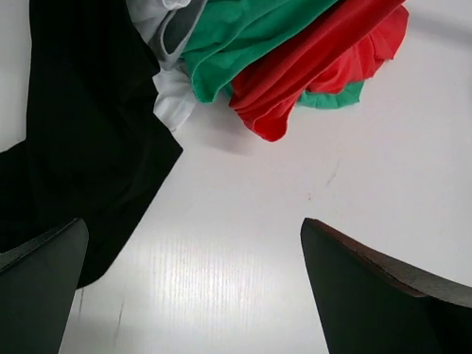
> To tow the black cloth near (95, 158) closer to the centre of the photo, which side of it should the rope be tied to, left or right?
Right.
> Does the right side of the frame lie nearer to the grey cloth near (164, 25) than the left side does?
No.
